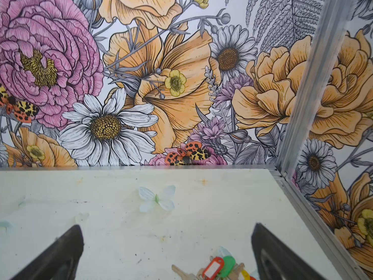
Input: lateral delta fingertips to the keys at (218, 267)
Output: 9.5 centimetres to the right
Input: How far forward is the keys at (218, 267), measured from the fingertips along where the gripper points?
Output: 11.2 centimetres
